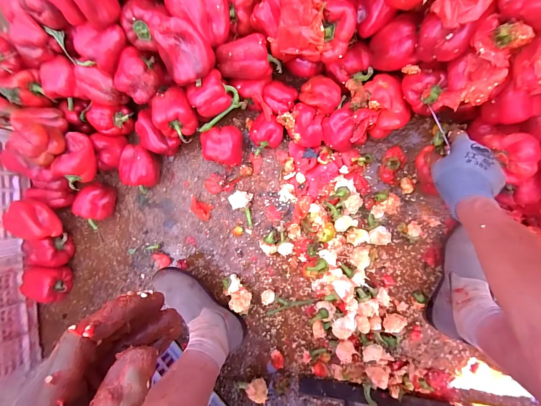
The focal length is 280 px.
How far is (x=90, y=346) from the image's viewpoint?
180 millimetres

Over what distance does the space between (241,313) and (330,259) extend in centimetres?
22.7

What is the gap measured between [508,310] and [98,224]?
0.77m

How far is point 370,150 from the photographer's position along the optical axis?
582mm

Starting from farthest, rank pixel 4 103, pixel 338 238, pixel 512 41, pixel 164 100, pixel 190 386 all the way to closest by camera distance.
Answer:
1. pixel 4 103
2. pixel 338 238
3. pixel 164 100
4. pixel 190 386
5. pixel 512 41

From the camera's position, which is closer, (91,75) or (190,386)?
(190,386)

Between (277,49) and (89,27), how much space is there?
322mm

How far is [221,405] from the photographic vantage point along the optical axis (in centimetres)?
62.3

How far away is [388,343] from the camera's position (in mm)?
579

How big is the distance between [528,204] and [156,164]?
72.6cm

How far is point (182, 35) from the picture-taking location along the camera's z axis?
446 millimetres

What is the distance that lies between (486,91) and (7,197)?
3.145 ft

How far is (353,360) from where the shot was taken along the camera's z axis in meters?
0.58

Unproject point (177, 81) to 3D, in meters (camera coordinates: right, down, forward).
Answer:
(-0.165, -0.215, 0.493)

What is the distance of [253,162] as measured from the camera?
2.007 ft

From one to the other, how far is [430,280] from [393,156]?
0.27 metres

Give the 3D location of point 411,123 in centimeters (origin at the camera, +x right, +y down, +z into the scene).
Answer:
(28.8, -16.2, 57.0)

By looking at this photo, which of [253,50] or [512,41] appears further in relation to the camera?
[253,50]

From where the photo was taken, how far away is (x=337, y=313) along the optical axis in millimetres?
582

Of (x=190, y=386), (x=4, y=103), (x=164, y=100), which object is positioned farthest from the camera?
(x=4, y=103)

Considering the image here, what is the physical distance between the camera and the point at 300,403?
625 mm

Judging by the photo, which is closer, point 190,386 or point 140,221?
point 190,386

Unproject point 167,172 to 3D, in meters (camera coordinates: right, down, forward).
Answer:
(-0.241, -0.071, 0.654)
